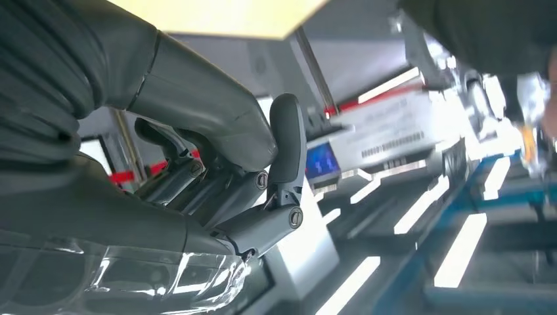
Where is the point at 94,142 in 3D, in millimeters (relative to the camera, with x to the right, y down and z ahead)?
(-1712, -172, 2625)

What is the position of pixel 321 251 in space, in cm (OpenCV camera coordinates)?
(59.1, 123.1, 383.0)

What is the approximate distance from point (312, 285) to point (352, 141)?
4.930 meters

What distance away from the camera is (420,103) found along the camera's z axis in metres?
6.344

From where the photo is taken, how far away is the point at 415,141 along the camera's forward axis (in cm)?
660.2

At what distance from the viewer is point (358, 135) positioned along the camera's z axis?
7566 millimetres

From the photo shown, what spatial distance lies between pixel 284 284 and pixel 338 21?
3.099m

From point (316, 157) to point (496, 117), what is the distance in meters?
6.622

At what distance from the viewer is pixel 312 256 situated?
371.8 cm

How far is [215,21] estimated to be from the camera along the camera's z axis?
573 mm

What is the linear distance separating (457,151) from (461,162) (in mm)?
252

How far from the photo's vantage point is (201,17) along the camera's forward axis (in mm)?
540

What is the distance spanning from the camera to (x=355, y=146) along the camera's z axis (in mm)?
7696

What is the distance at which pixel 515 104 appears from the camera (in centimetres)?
161.8

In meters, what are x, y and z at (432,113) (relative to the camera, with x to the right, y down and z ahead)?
(3.419, -1.060, 6.218)

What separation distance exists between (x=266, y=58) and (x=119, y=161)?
2.022 m

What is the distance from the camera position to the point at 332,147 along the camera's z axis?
26.844ft
